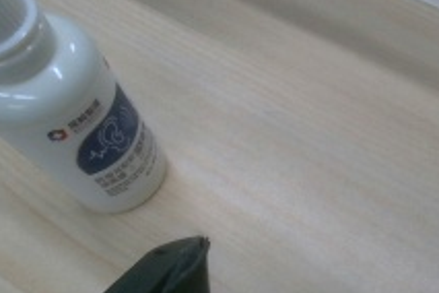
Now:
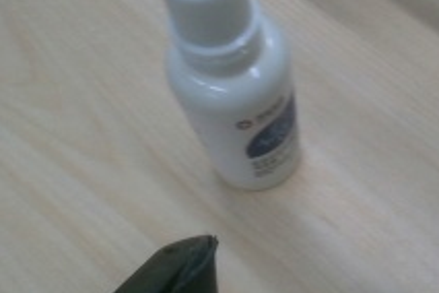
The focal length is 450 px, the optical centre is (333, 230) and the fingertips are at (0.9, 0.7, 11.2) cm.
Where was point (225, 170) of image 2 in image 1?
[78, 194]
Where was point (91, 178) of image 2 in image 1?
out of view
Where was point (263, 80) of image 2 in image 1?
[68, 80]
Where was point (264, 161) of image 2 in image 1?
[110, 177]
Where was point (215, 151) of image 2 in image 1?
[50, 173]
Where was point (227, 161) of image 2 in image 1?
[71, 183]
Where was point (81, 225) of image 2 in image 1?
out of view
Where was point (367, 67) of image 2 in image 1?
[233, 70]
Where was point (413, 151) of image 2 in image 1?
[284, 148]
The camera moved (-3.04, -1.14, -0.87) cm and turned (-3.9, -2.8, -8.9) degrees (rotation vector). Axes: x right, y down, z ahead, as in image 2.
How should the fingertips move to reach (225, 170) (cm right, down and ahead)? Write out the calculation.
In image 1: (78, 194)
Lens distortion: small
Without the rotation = (78, 194) rotated by (3.9, 2.8, 8.9) degrees = (114, 127)
Shift in x = 114 - 225 = -111 px
Pixels from centre = 114 - 333 = -219 px
Depth = (focal length · move right - pixels from centre · move ahead) / shift = (450 · (-3.04) - (-219) · (-0.87)) / (-111) = (-1368 - 190.53) / (-111) = -1558.53 / (-111) = 14.0 cm
Right of the camera = (x - centre x) · depth / focal length = (225 - 333) · 14.0 / 450 = -3.4 cm
Down from the camera = (y - centre y) · depth / focal length = (170 - 230) · 14.0 / 450 = -1.9 cm
From the fingertips = (right, down, depth) - fingertips = (-3.4, -1.9, 14.0) - (0.9, 0.7, 11.2) = (-4.3, -2.6, 2.8) cm
Between the fingers? no
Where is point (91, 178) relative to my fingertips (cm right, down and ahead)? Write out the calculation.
In image 1: out of view, so can't triangulate
Estimated depth ≈ 15.0 cm
Right of the camera = (x - centre x) · depth / focal length = (91 - 333) · 15.0 / 450 = -8.1 cm
Down from the camera = (y - centre y) · depth / focal length = (178 - 230) · 15.0 / 450 = -1.7 cm
From the fingertips = (right, down, depth) - fingertips = (-8.1, -1.7, 15.0) - (0.9, 0.7, 11.2) = (-9.0, -2.4, 3.8) cm
Between the fingers? no
